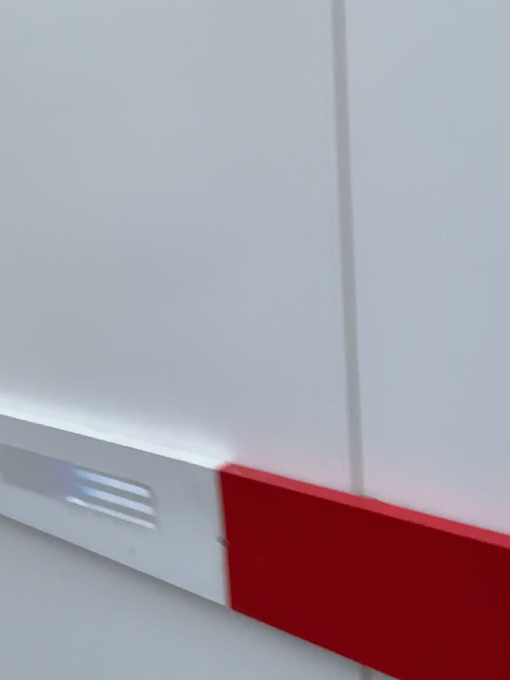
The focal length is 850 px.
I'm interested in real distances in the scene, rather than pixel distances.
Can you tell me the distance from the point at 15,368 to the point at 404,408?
0.58m

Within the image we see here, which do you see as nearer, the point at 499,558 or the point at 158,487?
the point at 499,558

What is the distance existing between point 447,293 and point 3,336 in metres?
0.65

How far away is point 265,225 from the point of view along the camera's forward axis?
2.47 ft

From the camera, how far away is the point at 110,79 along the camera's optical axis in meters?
0.85

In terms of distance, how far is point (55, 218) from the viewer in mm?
960

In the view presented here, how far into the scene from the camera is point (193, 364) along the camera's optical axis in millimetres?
850

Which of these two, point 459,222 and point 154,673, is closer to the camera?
point 459,222

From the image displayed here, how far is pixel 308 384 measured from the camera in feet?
2.47

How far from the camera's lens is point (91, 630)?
1.08m

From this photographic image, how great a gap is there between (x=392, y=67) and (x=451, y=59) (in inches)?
2.0

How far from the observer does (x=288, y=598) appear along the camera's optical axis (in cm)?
79

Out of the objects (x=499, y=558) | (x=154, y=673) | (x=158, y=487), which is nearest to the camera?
(x=499, y=558)

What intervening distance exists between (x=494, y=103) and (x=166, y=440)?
49cm

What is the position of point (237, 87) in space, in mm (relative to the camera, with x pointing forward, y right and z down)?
(743, -15, -224)

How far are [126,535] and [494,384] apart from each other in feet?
1.59

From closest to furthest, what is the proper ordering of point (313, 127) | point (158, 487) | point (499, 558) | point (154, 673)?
point (499, 558) → point (313, 127) → point (158, 487) → point (154, 673)

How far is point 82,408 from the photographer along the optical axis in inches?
39.3

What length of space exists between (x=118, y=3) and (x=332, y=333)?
0.40 meters

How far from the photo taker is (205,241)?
2.65 feet

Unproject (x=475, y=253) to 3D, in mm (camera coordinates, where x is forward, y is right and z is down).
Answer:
(619, 161, -63)

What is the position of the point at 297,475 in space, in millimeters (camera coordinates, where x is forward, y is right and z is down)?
(776, 38, 123)

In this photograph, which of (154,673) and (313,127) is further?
(154,673)
